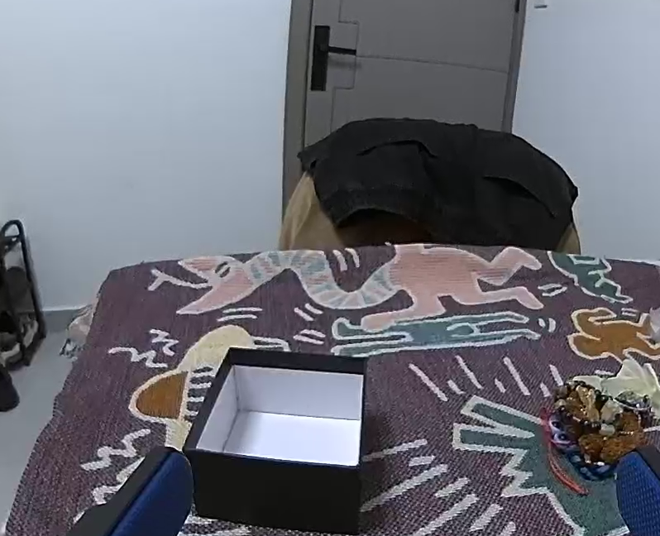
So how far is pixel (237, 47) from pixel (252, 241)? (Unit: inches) They're about 28 inches apart.
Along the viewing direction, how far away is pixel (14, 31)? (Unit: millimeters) About 1422 millimeters.
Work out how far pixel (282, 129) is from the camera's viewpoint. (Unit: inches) About 70 inches from the camera.
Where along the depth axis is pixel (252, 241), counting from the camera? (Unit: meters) Around 1.91 meters.
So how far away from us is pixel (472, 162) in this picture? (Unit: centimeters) Looks like 85 centimeters.
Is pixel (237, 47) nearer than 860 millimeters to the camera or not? Nope.
